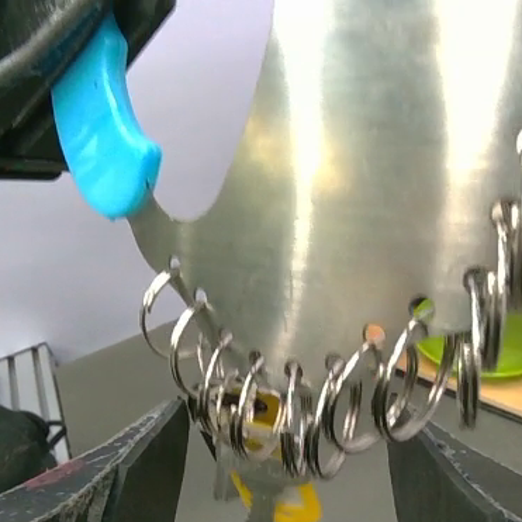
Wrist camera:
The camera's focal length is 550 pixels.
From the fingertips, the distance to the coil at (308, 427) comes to 5.3 cm.
